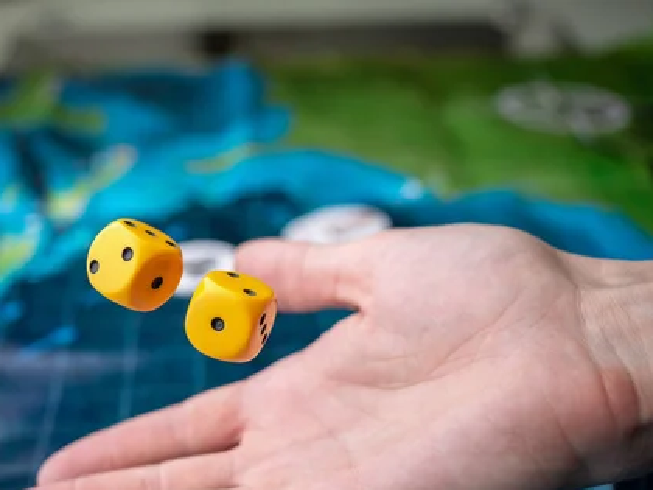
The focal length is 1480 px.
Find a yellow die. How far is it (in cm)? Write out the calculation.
Pixel: (230, 316)
Endpoints: (198, 349), (263, 283)
Size in pixels = √((263 − 198)² + (349 − 283)²) = 93 px
Physical size ≈ 1.8 cm
Distance = focal length × physical size / size in pixels = 1480 × 1.8 / 93 = 28.6 cm
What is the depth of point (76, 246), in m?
0.389
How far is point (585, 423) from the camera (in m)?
0.269
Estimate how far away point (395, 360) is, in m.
0.300
